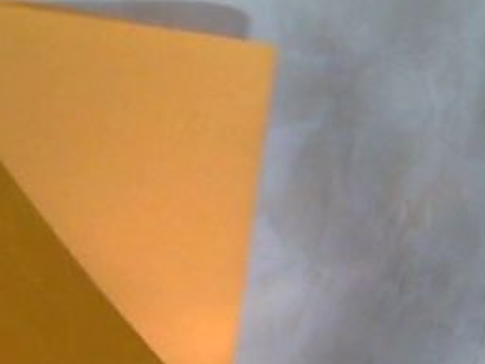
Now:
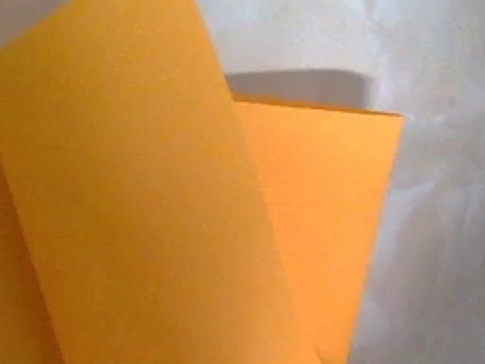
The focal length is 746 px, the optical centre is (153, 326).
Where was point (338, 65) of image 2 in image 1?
[223, 0]
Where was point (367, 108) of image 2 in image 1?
[254, 41]
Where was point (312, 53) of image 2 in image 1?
out of view
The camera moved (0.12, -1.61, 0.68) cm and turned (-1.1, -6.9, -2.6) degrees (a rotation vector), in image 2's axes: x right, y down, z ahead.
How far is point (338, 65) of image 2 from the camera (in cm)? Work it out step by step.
Same point in image 1: (223, 0)
Lens distortion: small
Corrected for the turn = (223, 0) rotated by (1.1, 6.9, 2.6) degrees = (332, -18)
Disparity in y = -18 − 65 = -83 px
Pixels from centre = -18 − 326 = -344 px
Depth = (focal length × move down − pixels from centre × move ahead) ÷ disparity = (746 × (-1.61) − (-344) × 0.68) ÷ (-83) = (-1201.06 − (-233.92)) ÷ (-83) = -967.14 ÷ (-83) = 11.7 cm
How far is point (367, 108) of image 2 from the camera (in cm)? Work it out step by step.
Same point in image 1: (254, 41)
Lens distortion: small
Corrected for the turn = (254, 41) rotated by (1.1, 6.9, 2.6) degrees = (362, 24)
Disparity in y = 24 − 108 = -84 px
Pixels from centre = 24 − 326 = -302 px
Depth = (focal length × move down − pixels from centre × move ahead) ÷ disparity = (746 × (-1.61) − (-302) × 0.68) ÷ (-84) = (-1201.06 − (-205.36)) ÷ (-84) = -995.7 ÷ (-84) = 11.9 cm
